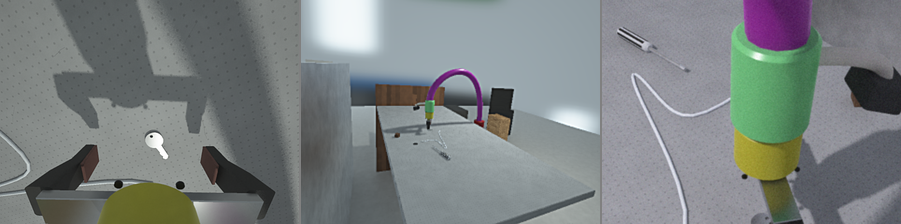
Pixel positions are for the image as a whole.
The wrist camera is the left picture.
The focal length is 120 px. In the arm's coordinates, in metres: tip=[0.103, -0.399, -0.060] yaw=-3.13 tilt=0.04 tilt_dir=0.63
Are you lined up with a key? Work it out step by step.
Key: pixel (156, 142)
Going straight down, the gripper lands at: (150, 140)
Offset right in the image ≈ 0.007 m
Offset up in the image ≈ -0.004 m
Image right, in the arm's axes = (cos(yaw), sin(yaw)) = (cos(-3.13), sin(-3.13)) = (-1.000, -0.012)
Image up, in the arm's axes = (-sin(yaw), cos(yaw)) = (0.012, -1.000)
Move = offset right × image right + offset up × image up = 0.007 × (-1.000, -0.012) + (-0.004) × (0.012, -1.000) = (-0.007, 0.004) m
Goal = tip + move = (0.103, -0.399) + (-0.007, 0.004) = (0.096, -0.395) m
Length of the move = √((-0.007)² + 0.004²) = 0.008 m
Lined up (within 0.02 m)? 0.008 < 0.02, so yes
